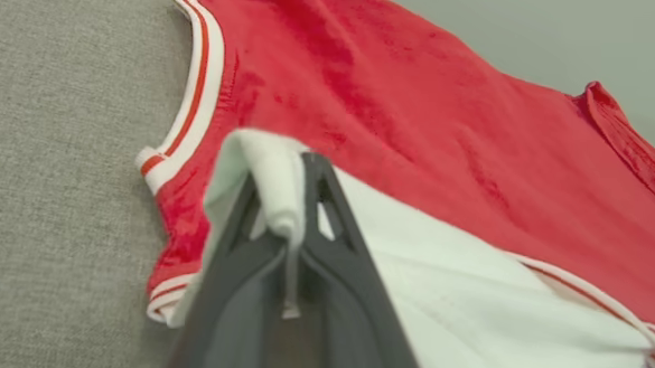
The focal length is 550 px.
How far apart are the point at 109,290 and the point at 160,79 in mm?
120

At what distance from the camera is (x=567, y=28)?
87.3 cm

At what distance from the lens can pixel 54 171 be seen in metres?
0.20

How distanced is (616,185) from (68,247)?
361 mm

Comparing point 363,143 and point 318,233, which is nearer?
point 318,233

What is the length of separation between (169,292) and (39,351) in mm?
43

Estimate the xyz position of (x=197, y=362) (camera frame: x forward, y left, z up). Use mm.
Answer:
(62, 15, -20)

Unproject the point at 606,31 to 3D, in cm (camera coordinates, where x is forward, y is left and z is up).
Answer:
(89.0, -44.2, 24.3)

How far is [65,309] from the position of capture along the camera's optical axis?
0.17m

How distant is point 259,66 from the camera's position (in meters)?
0.28

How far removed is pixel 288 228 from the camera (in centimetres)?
8.0

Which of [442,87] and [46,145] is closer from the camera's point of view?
[46,145]

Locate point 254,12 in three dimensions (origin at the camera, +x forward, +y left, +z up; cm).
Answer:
(32.5, 4.4, 10.5)

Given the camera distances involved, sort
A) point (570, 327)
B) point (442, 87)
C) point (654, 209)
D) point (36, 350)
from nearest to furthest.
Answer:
point (570, 327)
point (36, 350)
point (442, 87)
point (654, 209)

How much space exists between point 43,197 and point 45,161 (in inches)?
0.69

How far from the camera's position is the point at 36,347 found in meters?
0.16

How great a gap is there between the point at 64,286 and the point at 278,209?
0.415ft

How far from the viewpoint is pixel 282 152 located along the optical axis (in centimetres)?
9.2

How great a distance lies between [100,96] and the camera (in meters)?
0.23

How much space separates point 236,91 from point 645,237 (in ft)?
0.89

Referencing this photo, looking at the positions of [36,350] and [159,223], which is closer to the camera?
[36,350]

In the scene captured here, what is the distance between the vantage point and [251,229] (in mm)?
84

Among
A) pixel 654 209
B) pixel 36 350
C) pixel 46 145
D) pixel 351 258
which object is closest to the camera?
pixel 351 258
